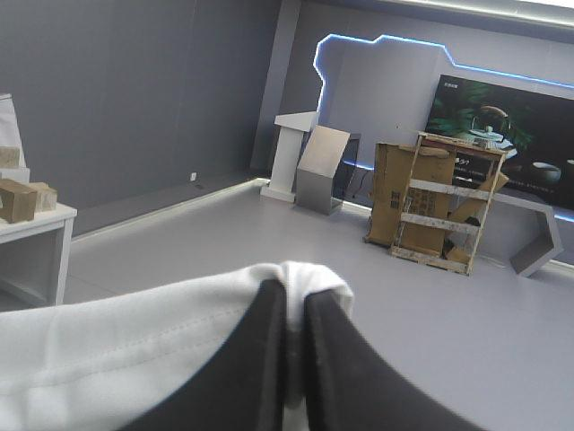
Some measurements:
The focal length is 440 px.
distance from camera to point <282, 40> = 6.19 m.
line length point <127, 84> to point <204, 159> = 1.67 m.
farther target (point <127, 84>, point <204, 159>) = Point <204, 159>.
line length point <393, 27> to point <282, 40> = 1.52 m.
